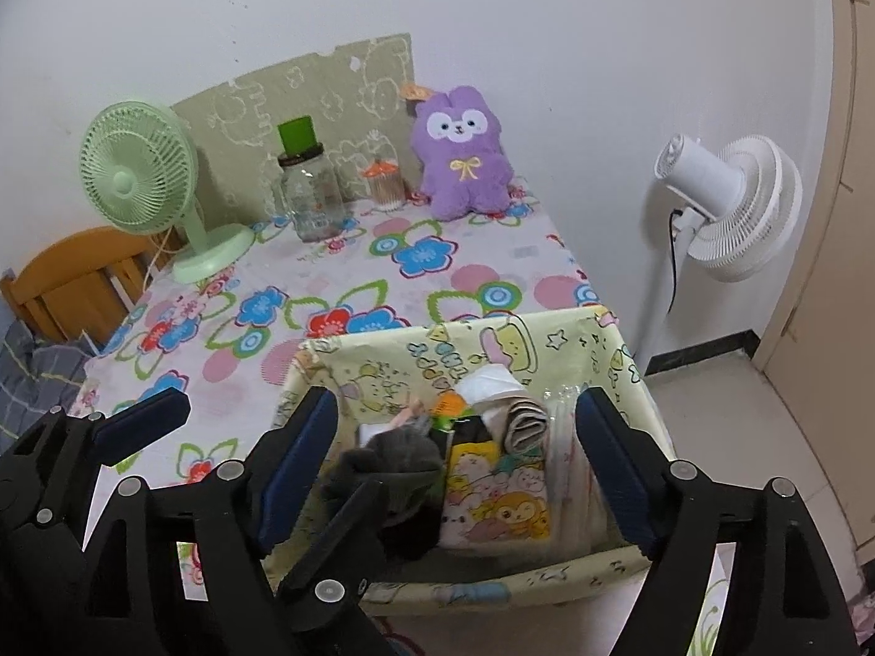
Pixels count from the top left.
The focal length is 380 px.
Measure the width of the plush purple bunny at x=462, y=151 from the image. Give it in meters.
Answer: 0.123 meters
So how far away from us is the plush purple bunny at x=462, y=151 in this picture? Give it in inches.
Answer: 20.4 inches
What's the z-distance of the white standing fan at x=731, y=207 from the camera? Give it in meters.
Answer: 0.516 meters
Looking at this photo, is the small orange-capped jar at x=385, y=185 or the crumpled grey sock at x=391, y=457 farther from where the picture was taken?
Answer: the small orange-capped jar
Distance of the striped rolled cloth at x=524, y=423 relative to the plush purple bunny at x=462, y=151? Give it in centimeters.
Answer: 45.0 centimeters
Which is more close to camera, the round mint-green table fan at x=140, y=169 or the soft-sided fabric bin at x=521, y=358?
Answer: the soft-sided fabric bin
